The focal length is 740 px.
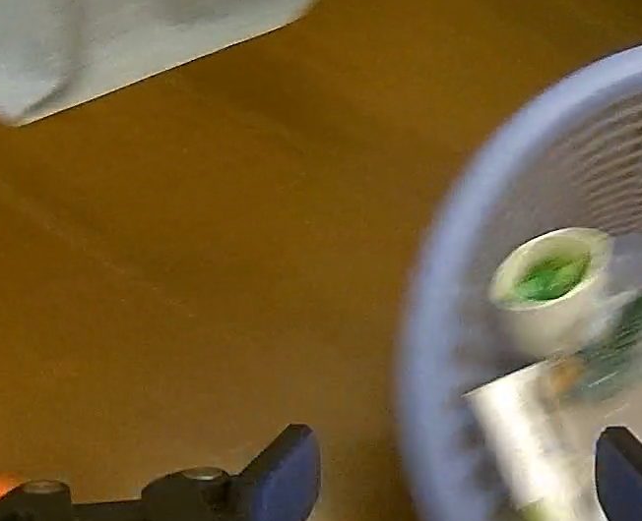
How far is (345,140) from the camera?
49.8 centimetres

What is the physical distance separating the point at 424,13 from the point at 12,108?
328 millimetres

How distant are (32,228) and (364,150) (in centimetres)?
22.4

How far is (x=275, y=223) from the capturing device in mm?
458

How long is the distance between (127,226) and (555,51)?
0.369m

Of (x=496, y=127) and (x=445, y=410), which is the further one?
(x=496, y=127)

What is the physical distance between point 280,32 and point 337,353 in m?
0.259

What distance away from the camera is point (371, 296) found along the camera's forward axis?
0.440 meters

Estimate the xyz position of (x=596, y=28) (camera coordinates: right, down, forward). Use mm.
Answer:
(236, -209, 600)

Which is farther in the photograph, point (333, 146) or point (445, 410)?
point (333, 146)

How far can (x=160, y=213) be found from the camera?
17.81 inches

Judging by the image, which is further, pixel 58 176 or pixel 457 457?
pixel 58 176

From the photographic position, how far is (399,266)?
17.84 inches

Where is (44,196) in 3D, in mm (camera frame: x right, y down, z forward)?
(-178, -41, 449)

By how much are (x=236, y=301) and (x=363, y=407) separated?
0.095 metres

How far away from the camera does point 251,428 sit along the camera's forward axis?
39.2 cm

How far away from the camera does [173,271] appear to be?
0.433m

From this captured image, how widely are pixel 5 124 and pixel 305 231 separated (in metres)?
0.224

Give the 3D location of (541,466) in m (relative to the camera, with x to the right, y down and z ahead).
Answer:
(0.070, 0.068, 0.228)

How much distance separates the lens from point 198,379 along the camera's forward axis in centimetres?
40.3

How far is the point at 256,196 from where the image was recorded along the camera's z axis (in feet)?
1.532
